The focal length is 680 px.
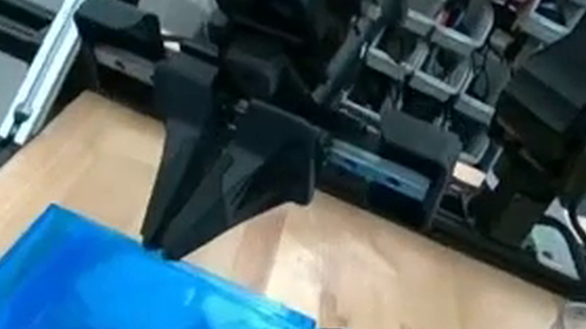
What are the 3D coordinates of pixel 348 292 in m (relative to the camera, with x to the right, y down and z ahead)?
(0.037, 0.087, 0.460)

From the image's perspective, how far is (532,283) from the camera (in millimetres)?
573

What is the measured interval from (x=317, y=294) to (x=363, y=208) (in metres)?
0.137

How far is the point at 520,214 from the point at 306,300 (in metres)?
0.223

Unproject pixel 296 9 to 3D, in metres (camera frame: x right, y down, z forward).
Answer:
(0.001, -0.057, 0.265)

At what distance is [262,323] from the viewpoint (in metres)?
0.358

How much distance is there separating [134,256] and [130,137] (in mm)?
171

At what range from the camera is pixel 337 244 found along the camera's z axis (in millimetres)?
507

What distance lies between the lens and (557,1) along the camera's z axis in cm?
198.2

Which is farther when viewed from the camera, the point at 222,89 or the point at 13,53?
the point at 13,53

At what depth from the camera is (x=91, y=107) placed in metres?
0.531

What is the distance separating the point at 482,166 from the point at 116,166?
0.325m

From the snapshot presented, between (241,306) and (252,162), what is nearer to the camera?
(252,162)

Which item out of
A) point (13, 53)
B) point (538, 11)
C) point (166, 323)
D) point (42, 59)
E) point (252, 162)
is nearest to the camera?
point (252, 162)

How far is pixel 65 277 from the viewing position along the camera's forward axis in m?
0.333

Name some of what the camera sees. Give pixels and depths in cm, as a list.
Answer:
- top blue case [126,256]: 36.4 cm

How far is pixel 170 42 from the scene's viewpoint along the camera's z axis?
0.328 meters

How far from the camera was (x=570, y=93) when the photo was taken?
515 millimetres
